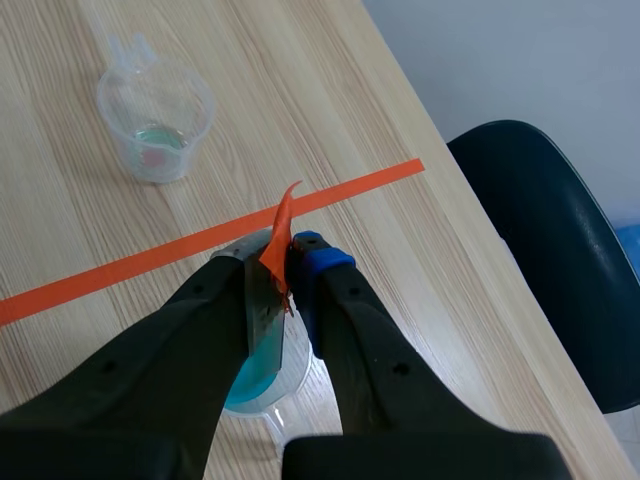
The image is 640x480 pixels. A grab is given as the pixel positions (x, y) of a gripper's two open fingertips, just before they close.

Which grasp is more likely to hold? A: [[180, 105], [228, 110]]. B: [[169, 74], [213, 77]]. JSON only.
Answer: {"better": "A", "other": "slips"}

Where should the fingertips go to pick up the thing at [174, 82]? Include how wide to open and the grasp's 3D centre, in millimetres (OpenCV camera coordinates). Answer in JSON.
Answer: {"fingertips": [[130, 123], [225, 120]], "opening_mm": 87, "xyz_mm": [-138, -110, 368]}

